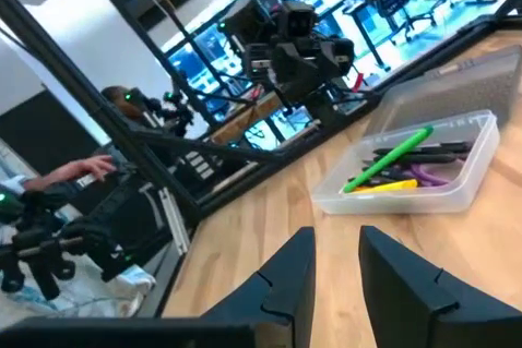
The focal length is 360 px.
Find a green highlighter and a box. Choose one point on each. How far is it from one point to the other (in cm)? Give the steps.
Green highlighter: at (413, 142), depth ≈ 44.5 cm
Box: at (471, 127), depth ≈ 40.6 cm
Gap in the image plane ≈ 5.7 cm
Depth gap = 44.5 - 40.6 = 3.9 cm
Straight-line distance = √(gap in the image plane² + depth gap²) = √(5.7² + 3.9²) = 6.9 cm
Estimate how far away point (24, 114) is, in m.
3.09
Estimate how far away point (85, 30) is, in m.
3.56
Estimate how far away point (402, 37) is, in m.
4.20
